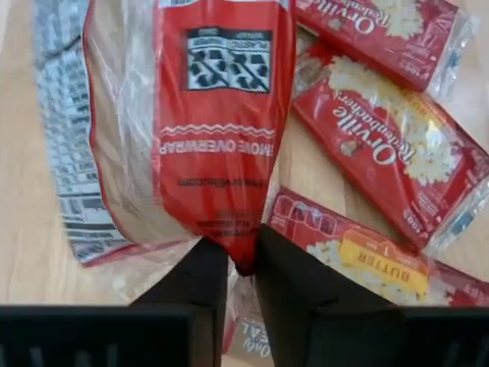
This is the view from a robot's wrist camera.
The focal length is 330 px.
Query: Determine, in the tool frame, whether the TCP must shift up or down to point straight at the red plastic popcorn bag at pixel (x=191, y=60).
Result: up
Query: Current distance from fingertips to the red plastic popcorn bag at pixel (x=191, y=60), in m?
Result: 0.061
